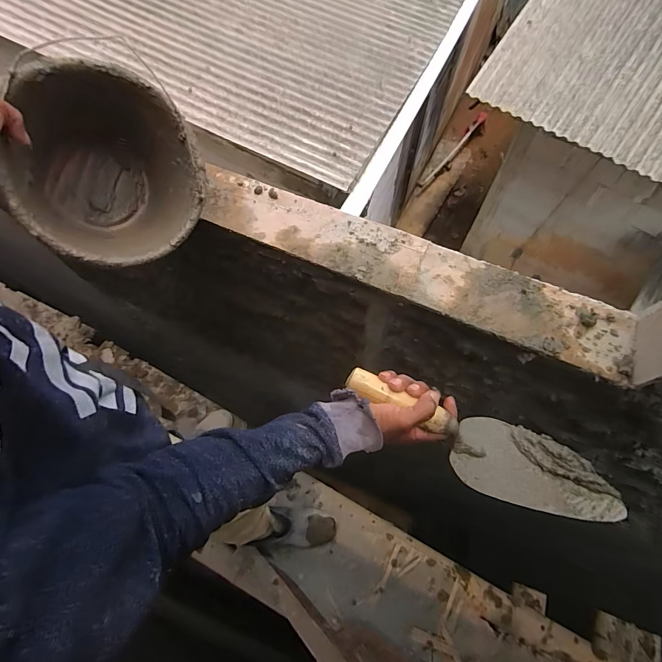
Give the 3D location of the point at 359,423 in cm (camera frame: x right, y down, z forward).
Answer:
(3.2, 10.3, 41.5)

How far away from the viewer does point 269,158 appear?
2.004 meters

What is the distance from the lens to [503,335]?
55.9 cm

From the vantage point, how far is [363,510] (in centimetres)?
115.0

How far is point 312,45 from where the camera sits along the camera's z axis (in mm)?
2286

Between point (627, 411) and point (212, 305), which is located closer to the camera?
point (627, 411)

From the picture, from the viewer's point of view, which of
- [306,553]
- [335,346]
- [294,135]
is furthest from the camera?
[294,135]

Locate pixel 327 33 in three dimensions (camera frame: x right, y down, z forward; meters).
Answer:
(-0.022, -1.850, 2.314)

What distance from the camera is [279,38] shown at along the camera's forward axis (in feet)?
7.518

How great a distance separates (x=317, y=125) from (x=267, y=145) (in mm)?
310

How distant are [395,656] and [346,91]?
254.3cm

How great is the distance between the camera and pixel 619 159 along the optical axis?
2008 mm

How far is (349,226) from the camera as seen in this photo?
2.106 ft

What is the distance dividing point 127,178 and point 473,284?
597 mm

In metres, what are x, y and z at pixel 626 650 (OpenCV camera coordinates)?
(0.783, 0.845, 0.986)

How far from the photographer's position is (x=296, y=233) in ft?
2.105

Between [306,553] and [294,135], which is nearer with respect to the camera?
[306,553]

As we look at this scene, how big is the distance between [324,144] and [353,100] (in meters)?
0.387

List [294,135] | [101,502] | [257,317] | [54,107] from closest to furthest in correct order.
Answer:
[101,502] < [54,107] < [257,317] < [294,135]

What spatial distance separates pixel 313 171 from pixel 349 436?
6.090 ft

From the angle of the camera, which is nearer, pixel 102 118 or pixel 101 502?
pixel 101 502

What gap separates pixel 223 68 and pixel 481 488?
2581 millimetres

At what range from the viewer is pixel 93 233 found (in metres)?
0.598
